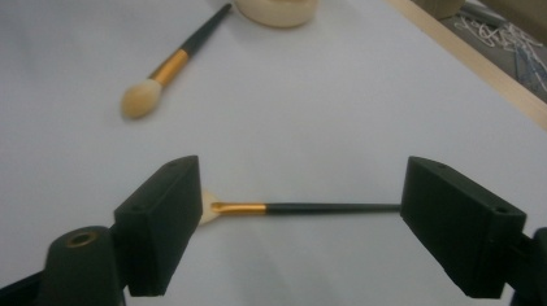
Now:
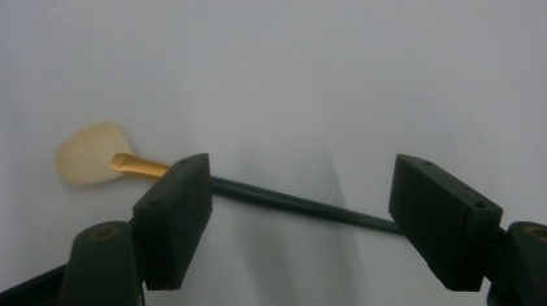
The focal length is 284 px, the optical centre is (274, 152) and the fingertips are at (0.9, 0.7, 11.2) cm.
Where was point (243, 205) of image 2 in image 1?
[281, 217]
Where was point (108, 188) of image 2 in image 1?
[211, 227]
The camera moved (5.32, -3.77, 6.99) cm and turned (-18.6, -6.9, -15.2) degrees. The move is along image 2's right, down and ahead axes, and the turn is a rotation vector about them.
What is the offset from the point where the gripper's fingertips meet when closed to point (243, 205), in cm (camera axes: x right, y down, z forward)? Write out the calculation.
In image 1: (281, 217)
Lens distortion: small
Without the rotation = (281, 217) rotated by (18.6, 6.9, 15.2) degrees = (310, 129)
Disparity in y = 129 - 205 = -76 px
Pixels from centre = 129 - 152 = -23 px
Depth = (focal length * move down - pixels from centre * move ahead) / disparity = (284 * (-3.77) - (-23) * 6.99) / (-76) = (-1070.68 - (-160.77)) / (-76) = -909.91 / (-76) = 12.0 cm
Right of the camera = (x - centre x) * depth / focal length = (243 - 274) * 12.0 / 284 = -1.3 cm
Down from the camera = (y - centre y) * depth / focal length = (205 - 152) * 12.0 / 284 = 2.2 cm
From the fingertips = (right, down, depth) - fingertips = (-1.3, 2.2, 12.0) - (0.9, 0.7, 11.2) = (-2.2, 1.5, 0.8) cm
Between the fingers? maybe
